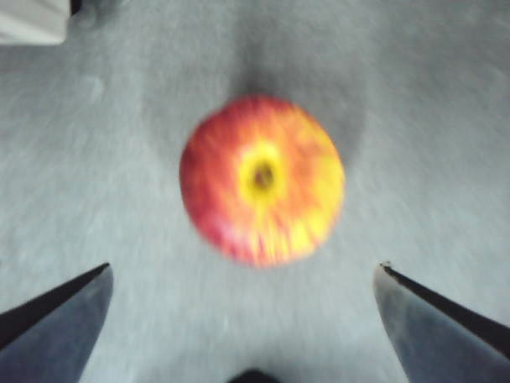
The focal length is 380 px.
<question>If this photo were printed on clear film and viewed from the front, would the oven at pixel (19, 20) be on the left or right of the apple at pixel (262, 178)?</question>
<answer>Left.</answer>
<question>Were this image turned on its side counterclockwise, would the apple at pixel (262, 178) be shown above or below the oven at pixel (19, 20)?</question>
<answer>Above.</answer>
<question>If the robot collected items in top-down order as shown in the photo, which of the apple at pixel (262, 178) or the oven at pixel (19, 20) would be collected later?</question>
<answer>The apple.</answer>
